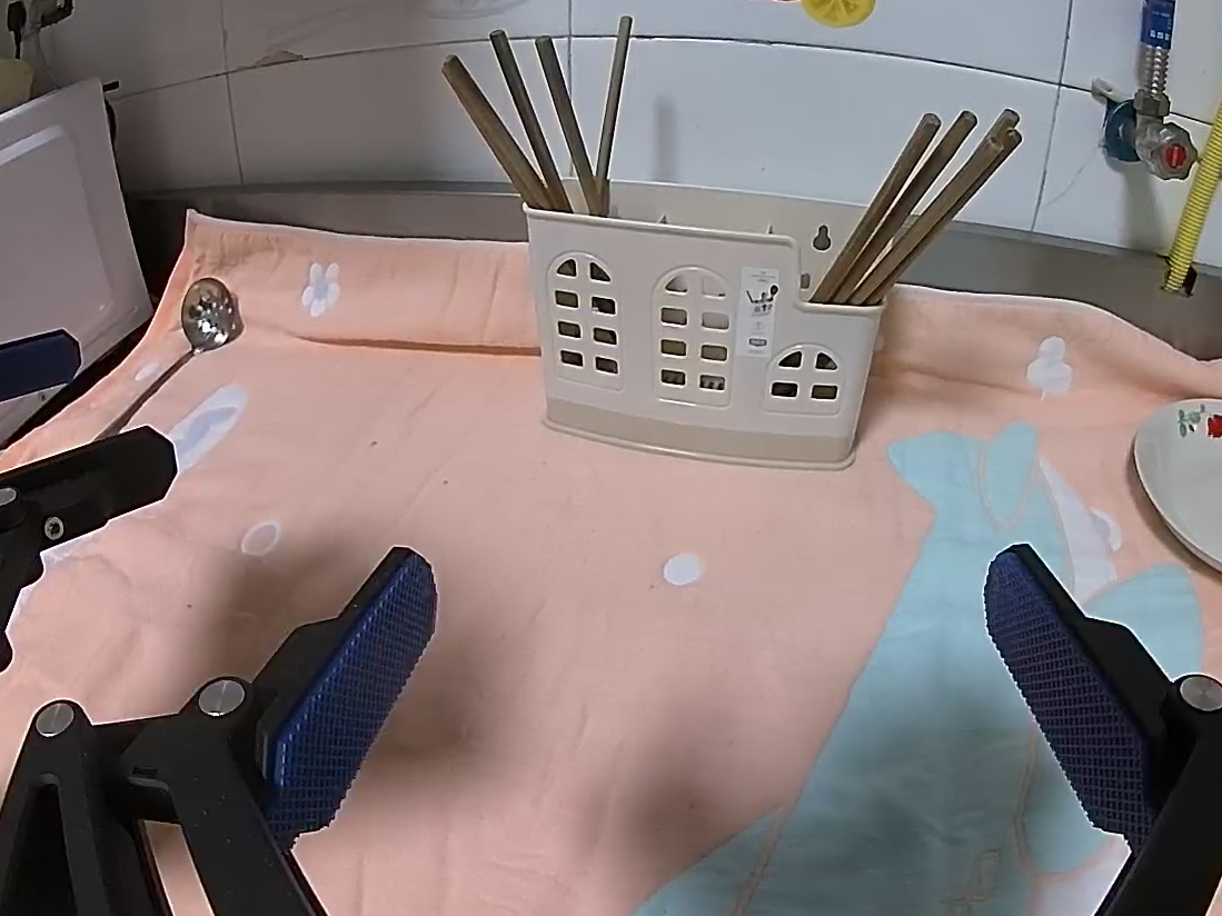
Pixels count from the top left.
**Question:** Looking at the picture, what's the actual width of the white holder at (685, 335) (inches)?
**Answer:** about 7.3 in

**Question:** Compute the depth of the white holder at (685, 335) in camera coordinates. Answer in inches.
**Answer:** about 14.2 in

